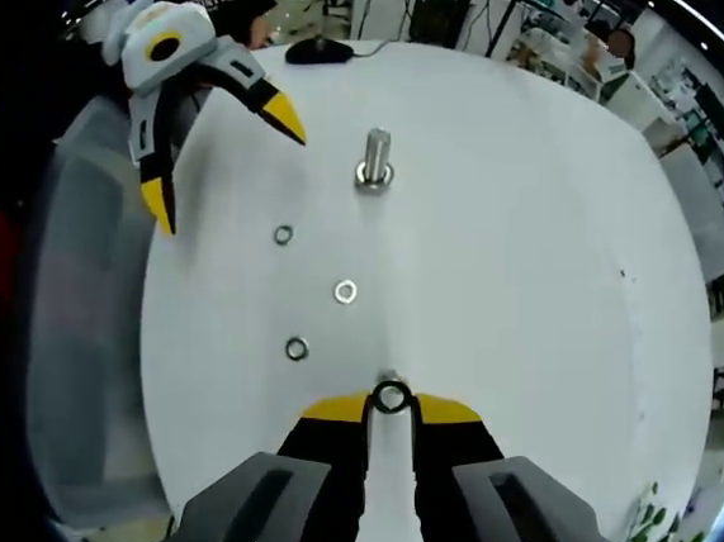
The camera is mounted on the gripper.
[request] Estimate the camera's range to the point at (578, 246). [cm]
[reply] Approximately 24cm.
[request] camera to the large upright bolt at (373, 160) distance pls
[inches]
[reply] Approximately 8in.
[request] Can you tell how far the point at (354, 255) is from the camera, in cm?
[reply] Approximately 23cm.
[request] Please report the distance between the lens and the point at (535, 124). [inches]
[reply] Approximately 12in.
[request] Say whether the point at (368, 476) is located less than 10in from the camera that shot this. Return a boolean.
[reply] True
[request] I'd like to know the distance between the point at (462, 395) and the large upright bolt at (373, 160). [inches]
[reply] Approximately 8in.
